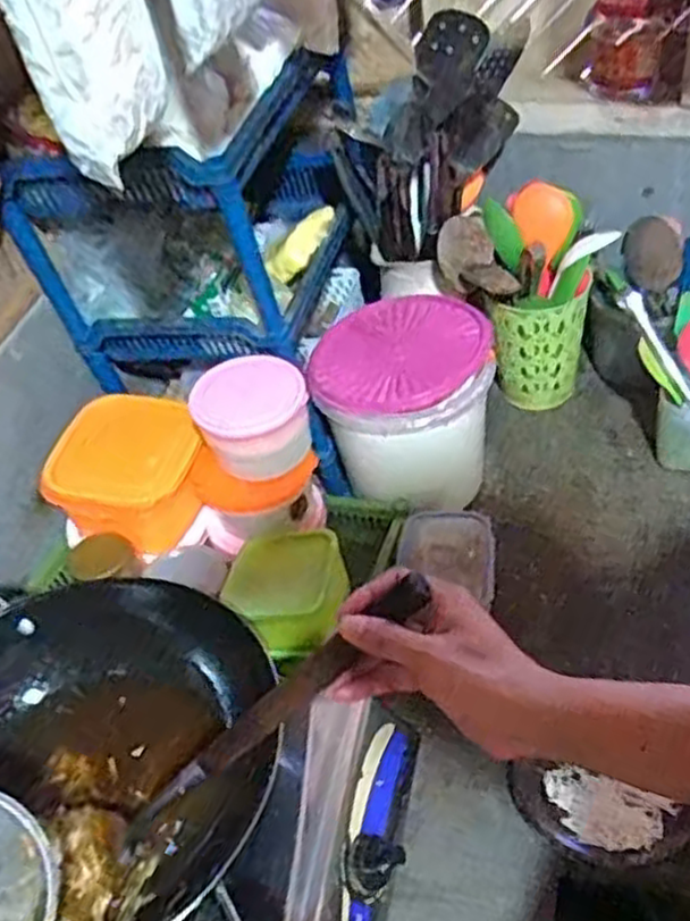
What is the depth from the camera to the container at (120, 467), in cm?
89.1
